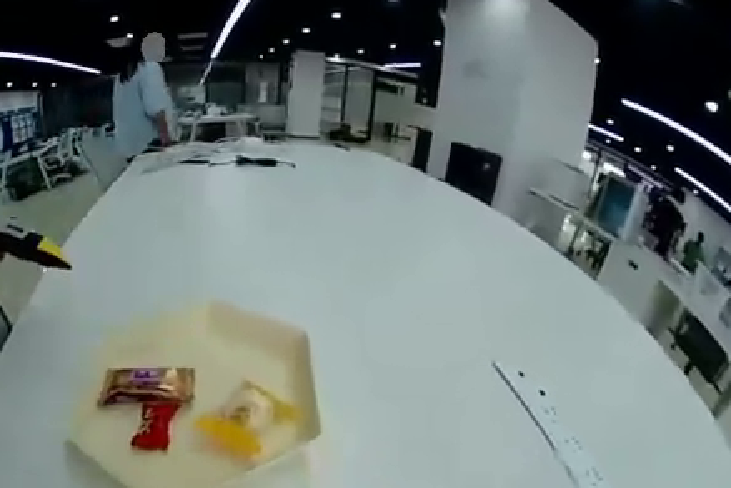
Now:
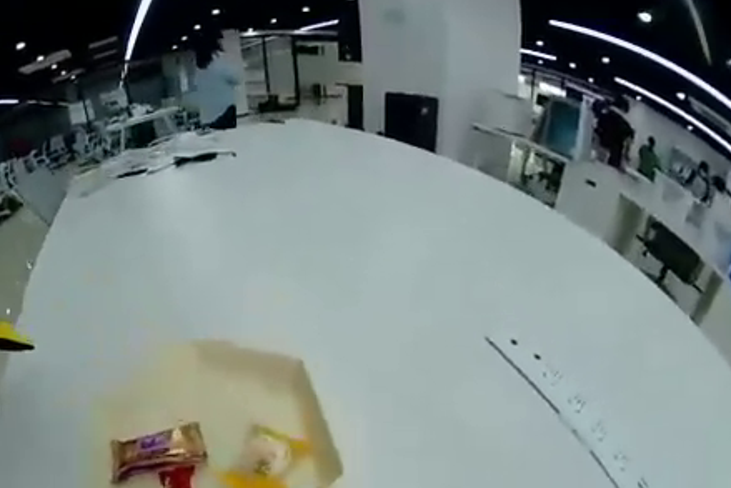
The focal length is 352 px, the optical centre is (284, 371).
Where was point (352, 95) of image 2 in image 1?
[420, 139]
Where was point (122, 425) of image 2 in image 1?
[123, 358]
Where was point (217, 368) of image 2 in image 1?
[226, 328]
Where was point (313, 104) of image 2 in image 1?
[383, 141]
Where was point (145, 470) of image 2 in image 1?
[132, 398]
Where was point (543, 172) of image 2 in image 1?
[591, 250]
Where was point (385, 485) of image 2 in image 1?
[360, 467]
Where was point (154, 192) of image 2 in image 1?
[210, 180]
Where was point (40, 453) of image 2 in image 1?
[39, 368]
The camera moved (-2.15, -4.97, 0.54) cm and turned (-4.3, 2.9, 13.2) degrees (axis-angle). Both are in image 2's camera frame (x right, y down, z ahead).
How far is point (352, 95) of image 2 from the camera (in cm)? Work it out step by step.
Match in image 1: (420, 139)
Lens distortion: too large to triangulate
Depth by eye ~ 264.0 cm
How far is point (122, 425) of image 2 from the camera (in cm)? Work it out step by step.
Match in image 1: (123, 358)
Lens distortion: too large to triangulate
Depth by eye ~ 30.4 cm
